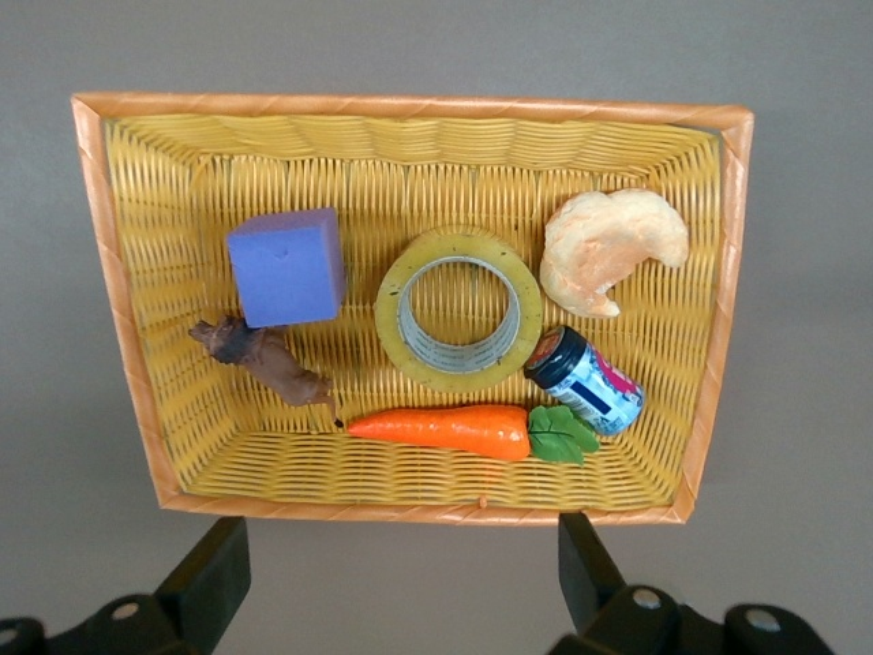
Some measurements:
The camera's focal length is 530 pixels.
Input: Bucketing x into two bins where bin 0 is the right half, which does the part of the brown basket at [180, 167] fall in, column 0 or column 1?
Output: Column 1
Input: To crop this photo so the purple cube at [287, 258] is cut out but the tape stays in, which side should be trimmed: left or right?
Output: Left
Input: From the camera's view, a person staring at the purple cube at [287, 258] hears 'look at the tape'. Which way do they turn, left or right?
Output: Right
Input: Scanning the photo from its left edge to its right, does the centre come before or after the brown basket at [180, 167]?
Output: After
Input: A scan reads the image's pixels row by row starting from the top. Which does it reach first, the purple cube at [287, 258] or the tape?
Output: The purple cube
